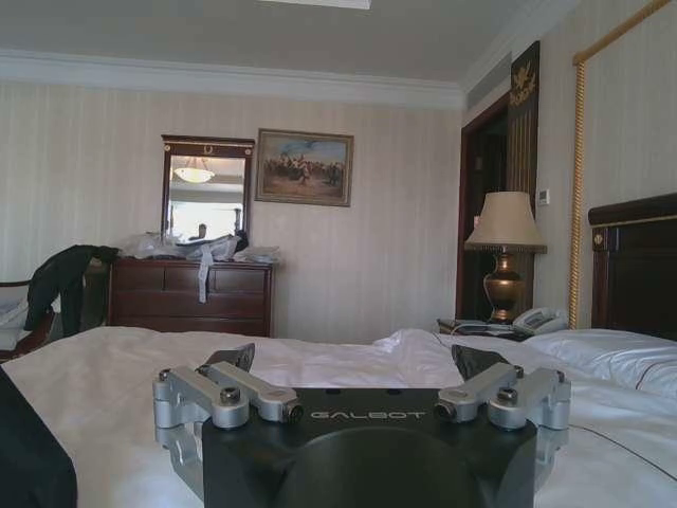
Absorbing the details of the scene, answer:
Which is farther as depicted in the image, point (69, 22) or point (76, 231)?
point (76, 231)

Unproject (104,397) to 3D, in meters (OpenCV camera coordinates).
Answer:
(-0.469, 0.289, 0.840)

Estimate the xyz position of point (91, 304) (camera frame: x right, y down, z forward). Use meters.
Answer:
(-1.693, 0.335, 2.875)

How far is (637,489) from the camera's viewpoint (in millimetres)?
450

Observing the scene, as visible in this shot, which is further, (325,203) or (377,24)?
(325,203)

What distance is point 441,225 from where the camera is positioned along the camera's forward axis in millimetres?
3672

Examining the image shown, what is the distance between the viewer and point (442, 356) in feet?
3.751

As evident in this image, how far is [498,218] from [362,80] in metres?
2.016

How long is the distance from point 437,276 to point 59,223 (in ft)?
10.572

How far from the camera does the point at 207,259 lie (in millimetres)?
2979

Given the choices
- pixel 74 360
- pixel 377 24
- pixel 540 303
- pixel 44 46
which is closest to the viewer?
pixel 74 360

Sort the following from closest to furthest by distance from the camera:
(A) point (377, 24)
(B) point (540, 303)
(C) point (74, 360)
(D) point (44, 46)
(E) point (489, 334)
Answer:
(C) point (74, 360) → (E) point (489, 334) → (B) point (540, 303) → (A) point (377, 24) → (D) point (44, 46)

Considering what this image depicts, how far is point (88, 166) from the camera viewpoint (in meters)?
3.420

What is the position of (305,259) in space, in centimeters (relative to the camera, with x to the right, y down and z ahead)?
(-24.5, 2.9, 356.9)

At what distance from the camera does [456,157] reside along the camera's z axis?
3688 millimetres

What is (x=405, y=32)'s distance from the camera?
9.474ft

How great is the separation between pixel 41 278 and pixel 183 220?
1.115 meters

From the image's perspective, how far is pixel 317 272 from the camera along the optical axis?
3.577 metres

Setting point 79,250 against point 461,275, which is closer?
point 79,250

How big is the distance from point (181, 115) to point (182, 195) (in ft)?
2.248

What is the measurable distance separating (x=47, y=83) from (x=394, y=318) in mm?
3519

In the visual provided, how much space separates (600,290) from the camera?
1806 millimetres

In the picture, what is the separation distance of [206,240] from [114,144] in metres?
1.257
